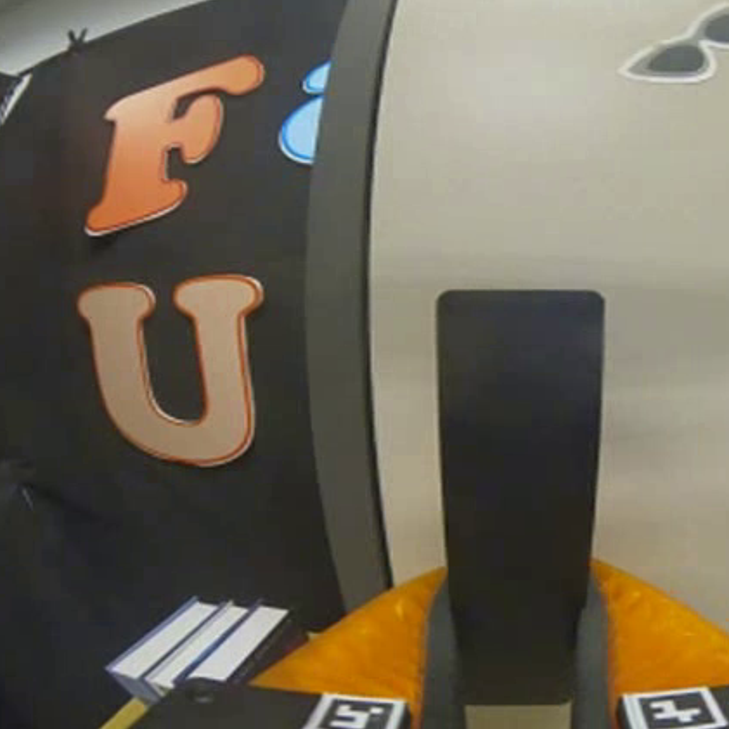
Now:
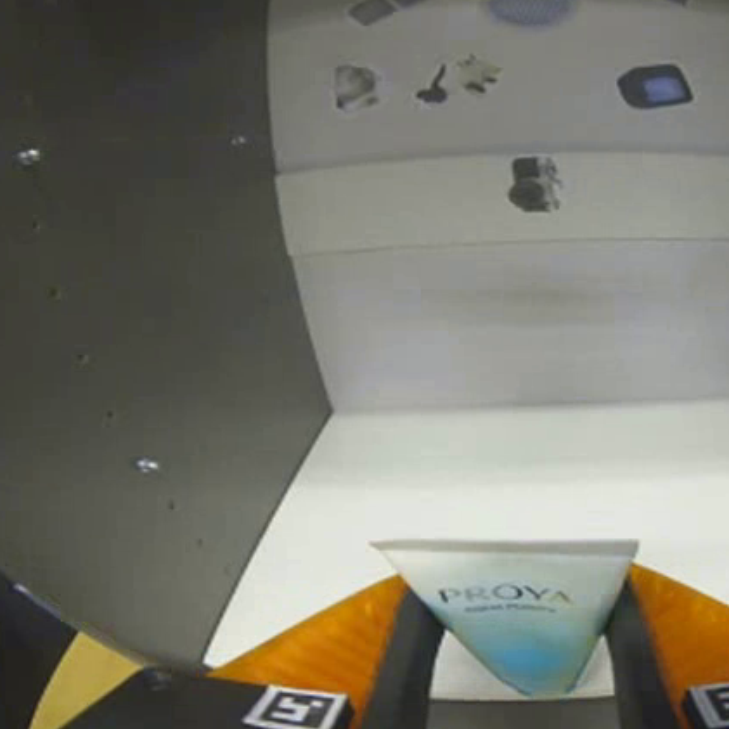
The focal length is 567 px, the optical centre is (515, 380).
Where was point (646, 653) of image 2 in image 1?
on the gripper
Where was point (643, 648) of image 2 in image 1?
on the gripper
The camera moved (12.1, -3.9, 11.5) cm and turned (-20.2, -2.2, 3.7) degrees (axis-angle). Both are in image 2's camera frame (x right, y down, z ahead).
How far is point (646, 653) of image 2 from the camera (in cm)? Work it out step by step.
Match in image 1: it moves with the camera, so can't triangulate
Depth by eye ≈ 10.0 cm
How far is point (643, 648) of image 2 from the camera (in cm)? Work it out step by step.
Match in image 1: it moves with the camera, so can't triangulate
Depth by eye ≈ 10.3 cm
